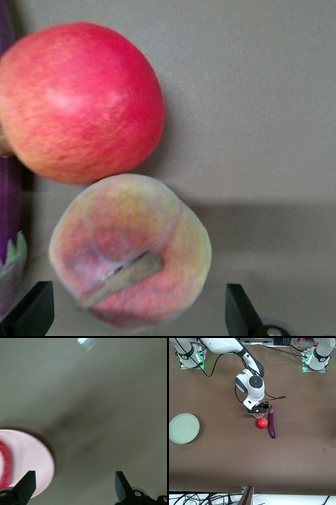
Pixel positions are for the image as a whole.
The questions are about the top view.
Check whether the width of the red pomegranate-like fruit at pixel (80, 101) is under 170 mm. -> yes
